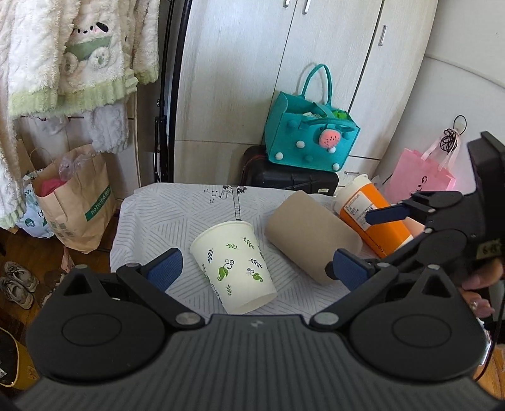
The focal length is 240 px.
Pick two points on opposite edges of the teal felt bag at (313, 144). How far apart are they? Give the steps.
True size ≈ 32.7 cm
Opposite edges: (286, 92), (329, 173)
Size in the image = √((329 − 286)² + (173 − 92)²) = 92 px
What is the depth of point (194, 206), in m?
0.32
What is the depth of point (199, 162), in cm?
91.6
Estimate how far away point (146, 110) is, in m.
0.94
